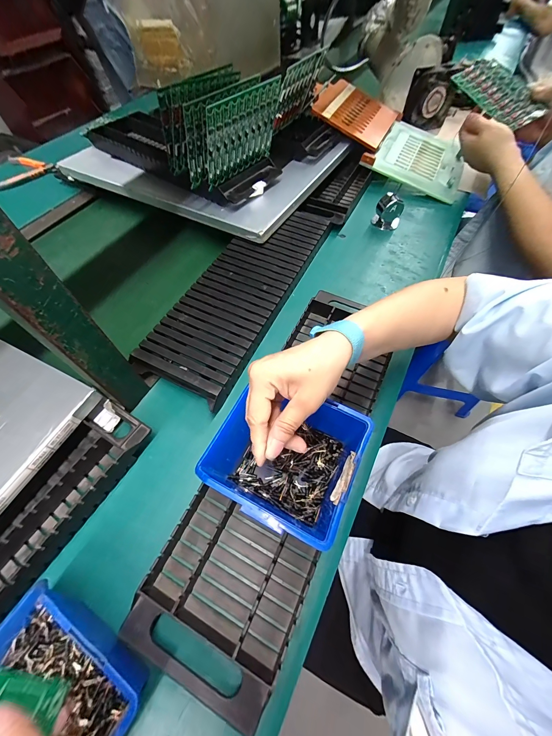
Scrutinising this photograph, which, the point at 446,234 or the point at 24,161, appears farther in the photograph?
the point at 24,161

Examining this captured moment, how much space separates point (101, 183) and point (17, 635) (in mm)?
704

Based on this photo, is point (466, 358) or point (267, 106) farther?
point (267, 106)

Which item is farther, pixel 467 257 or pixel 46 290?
pixel 467 257

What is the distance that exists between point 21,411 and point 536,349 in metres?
0.511

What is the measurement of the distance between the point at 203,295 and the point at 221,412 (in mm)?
182

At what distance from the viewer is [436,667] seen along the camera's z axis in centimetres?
17.9

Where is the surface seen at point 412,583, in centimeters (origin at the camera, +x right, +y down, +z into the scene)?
(10.1, 15.9, 20.9)

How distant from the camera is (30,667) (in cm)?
22.9

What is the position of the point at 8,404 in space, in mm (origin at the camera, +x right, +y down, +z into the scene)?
(-302, 42, 319)

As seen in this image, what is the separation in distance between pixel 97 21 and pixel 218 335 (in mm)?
1470

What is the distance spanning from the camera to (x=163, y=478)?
1.090ft

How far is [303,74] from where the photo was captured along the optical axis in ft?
1.700

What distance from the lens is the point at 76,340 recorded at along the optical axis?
0.846ft

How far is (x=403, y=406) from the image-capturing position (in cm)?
122.7

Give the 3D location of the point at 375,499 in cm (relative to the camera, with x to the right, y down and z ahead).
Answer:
(15.2, 20.1, 43.2)

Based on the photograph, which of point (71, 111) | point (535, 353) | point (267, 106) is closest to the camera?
point (535, 353)

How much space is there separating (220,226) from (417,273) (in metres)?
0.363

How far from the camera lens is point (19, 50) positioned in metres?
1.452

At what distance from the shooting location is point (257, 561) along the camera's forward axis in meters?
0.287

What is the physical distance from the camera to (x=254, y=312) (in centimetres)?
41.3

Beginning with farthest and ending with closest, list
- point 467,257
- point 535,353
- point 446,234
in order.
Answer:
point 467,257 > point 446,234 > point 535,353

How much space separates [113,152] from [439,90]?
0.863 m
